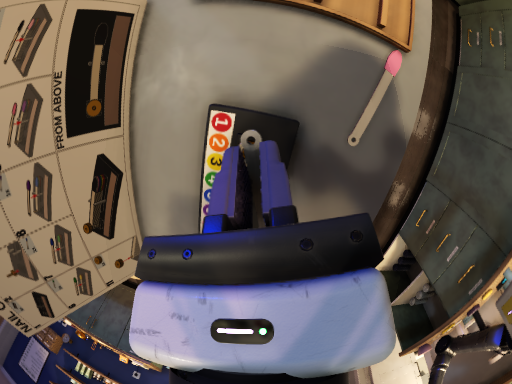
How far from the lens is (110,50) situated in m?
0.12

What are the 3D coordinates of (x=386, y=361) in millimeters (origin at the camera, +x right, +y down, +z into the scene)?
(1669, 2168, 1396)

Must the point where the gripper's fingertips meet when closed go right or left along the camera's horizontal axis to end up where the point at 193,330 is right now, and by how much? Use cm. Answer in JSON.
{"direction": "left", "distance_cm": 1.9}

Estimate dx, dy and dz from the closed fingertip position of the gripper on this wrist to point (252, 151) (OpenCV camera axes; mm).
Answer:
(-2, -9, -3)

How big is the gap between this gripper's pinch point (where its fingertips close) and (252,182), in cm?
1.3

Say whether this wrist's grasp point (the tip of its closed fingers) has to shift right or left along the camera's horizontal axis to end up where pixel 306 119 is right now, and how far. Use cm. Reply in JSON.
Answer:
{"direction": "right", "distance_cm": 5.2}

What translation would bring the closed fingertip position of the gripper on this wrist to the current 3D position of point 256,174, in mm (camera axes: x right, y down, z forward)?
(1, 6, 3)

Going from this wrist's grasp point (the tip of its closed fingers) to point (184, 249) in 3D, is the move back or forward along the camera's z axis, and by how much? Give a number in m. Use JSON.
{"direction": "back", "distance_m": 0.061}

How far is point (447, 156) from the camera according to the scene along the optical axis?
0.76 metres

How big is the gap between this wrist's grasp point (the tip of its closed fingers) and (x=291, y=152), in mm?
73

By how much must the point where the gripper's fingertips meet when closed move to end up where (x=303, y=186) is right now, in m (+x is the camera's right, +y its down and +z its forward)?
(0.056, 0.011, 0.093)

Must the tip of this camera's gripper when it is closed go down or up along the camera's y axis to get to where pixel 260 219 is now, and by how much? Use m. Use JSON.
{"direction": "down", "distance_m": 0.038}

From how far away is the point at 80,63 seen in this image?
0.10m

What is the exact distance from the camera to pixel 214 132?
0.600ft

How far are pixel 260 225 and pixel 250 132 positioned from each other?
7.0 cm

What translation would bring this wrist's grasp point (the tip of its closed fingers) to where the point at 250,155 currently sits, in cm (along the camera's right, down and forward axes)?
(-0.3, -0.7, -0.1)

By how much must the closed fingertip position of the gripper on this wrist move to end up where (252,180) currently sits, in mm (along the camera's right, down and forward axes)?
(-2, 10, 5)

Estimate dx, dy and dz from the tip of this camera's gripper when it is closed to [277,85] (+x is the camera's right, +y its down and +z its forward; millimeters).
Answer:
(22, -88, 42)
